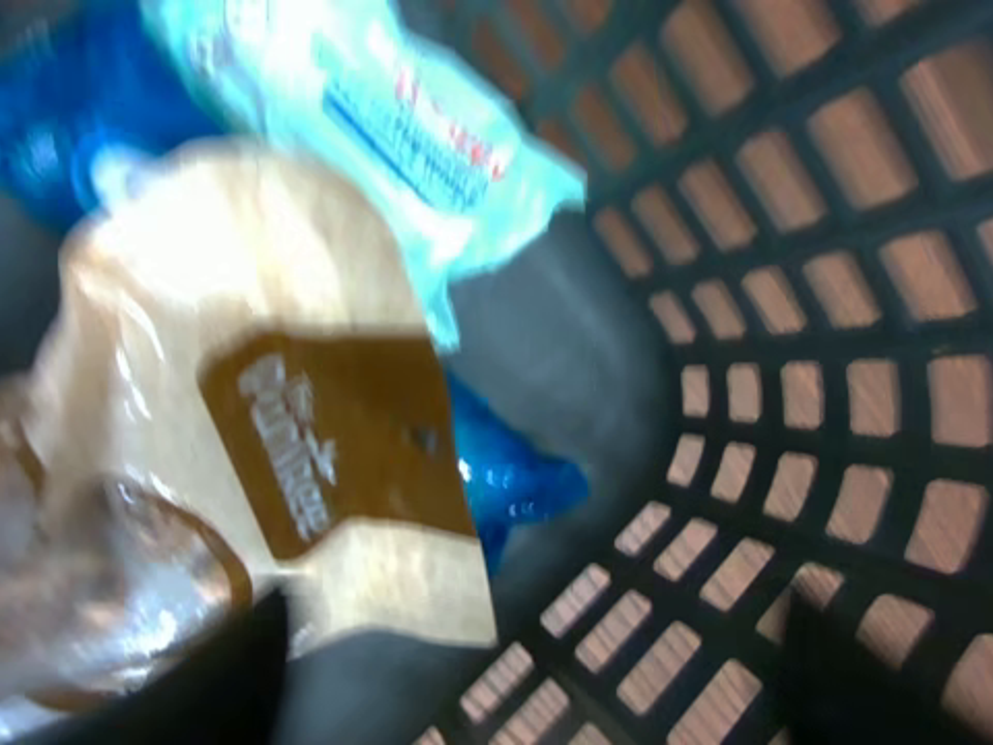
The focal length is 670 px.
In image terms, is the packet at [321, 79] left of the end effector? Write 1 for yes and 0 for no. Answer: 1
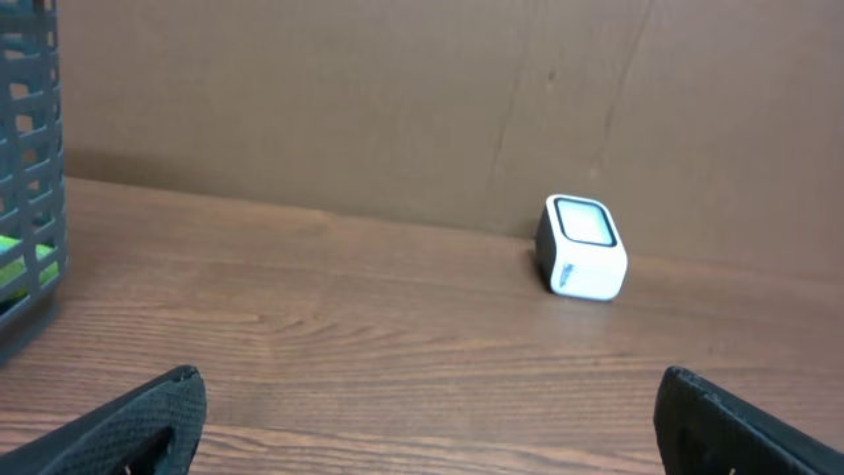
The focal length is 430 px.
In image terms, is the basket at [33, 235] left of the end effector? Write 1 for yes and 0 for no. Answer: 1
